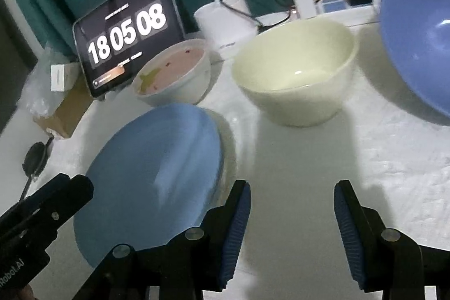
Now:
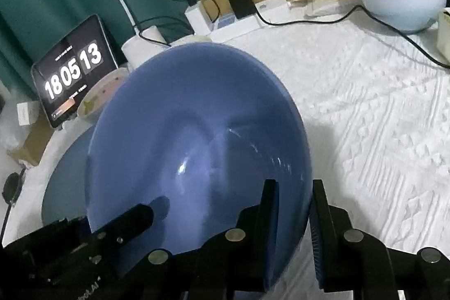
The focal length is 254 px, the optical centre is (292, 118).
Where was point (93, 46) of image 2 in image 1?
[156, 7]
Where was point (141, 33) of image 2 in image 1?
[223, 0]
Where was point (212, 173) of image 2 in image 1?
hidden
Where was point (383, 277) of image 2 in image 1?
on the gripper
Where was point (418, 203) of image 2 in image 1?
out of view
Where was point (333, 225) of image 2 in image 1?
on the gripper
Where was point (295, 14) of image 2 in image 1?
hidden
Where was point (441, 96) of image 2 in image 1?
out of view
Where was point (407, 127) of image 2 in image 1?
out of view
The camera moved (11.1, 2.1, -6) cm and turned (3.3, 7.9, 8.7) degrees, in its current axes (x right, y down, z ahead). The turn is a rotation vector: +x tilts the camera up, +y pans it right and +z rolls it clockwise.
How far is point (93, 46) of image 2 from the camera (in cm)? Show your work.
Same point in image 1: (156, 7)
Lens distortion: too large to triangulate
Depth by eye ≈ 41.0 cm
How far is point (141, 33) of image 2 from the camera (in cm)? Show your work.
Same point in image 1: (223, 0)
Lens distortion: too large to triangulate
Depth by eye ≈ 42.4 cm
